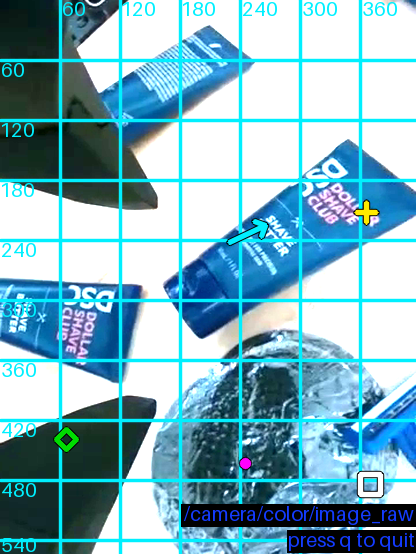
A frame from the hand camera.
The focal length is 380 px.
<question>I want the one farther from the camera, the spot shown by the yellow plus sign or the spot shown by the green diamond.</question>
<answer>The spot shown by the yellow plus sign.</answer>
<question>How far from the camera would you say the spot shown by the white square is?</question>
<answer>0.119 meters.</answer>
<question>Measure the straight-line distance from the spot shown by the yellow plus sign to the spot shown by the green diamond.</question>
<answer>0.121 meters.</answer>
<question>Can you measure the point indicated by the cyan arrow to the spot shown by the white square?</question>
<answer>0.093 meters.</answer>
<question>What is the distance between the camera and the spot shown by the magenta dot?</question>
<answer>0.127 meters.</answer>
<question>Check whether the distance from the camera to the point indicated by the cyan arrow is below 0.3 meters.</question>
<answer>Yes.</answer>
